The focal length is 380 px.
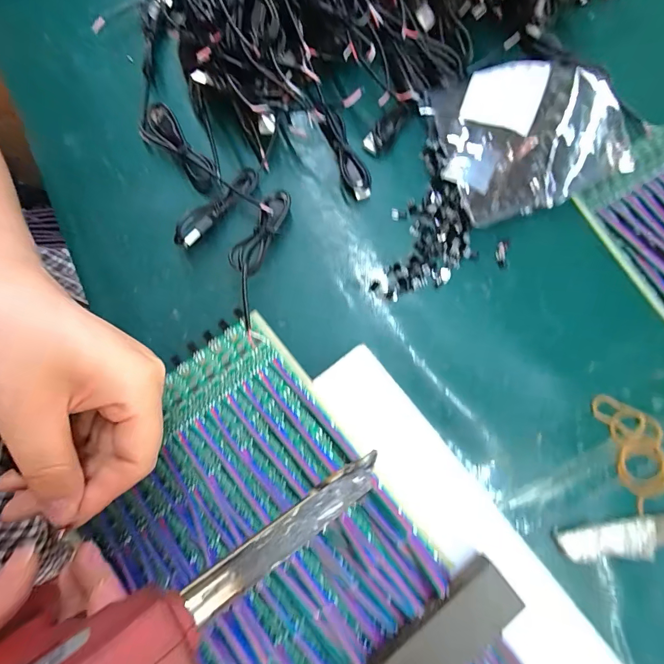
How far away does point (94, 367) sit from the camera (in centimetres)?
15.6

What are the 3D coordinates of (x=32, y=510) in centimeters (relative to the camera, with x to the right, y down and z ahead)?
(-12.8, 7.6, 15.9)

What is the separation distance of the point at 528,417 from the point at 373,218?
7.45 inches

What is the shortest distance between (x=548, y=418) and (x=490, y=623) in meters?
0.137

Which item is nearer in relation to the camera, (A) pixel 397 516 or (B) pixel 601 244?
(A) pixel 397 516

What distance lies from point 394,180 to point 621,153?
169 millimetres

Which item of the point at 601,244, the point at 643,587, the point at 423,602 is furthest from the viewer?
the point at 601,244

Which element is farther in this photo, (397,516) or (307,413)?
(307,413)

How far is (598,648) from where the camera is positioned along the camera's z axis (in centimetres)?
20.6

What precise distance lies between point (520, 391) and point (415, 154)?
20.4 centimetres

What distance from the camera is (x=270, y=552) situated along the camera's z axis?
0.440ft

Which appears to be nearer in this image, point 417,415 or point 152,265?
point 417,415

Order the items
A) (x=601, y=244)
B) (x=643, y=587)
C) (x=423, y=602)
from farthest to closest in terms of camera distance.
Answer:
(x=601, y=244) → (x=643, y=587) → (x=423, y=602)

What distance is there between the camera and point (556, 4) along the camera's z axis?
1.018 feet

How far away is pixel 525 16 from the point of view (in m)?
0.319

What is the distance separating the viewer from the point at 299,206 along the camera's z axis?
0.306 meters

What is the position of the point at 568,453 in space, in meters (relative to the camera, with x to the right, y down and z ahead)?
(0.167, 0.086, 0.260)

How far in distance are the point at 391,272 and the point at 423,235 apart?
0.040 m

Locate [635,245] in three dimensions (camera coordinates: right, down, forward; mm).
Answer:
(236, -67, 291)

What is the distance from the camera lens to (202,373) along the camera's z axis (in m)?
0.233

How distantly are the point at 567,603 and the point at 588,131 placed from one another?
0.307 m

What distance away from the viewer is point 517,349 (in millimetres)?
276

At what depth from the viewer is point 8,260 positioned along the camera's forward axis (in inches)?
6.65
